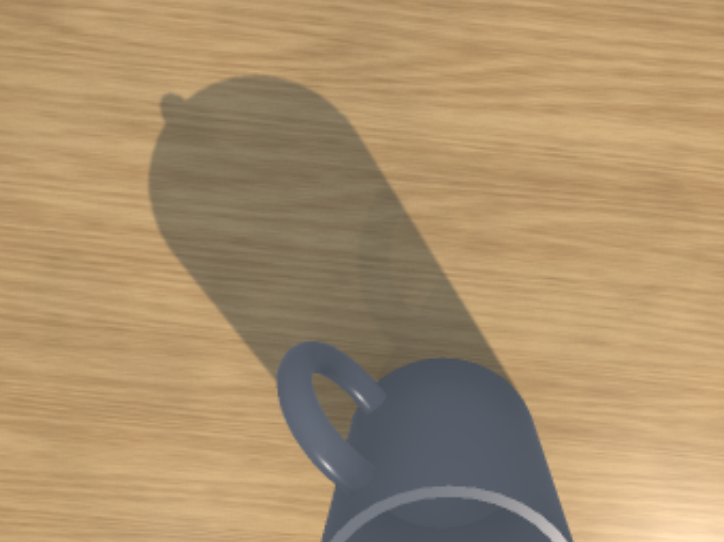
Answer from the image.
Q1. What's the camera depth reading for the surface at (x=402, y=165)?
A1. That's 0.230m.

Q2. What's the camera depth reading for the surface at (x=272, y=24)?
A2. That's 0.224m.

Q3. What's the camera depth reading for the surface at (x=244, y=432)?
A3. That's 0.260m.

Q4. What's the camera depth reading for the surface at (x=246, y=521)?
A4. That's 0.269m.

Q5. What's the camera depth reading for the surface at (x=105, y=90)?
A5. That's 0.235m.

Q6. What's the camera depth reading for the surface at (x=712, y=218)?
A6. That's 0.223m.

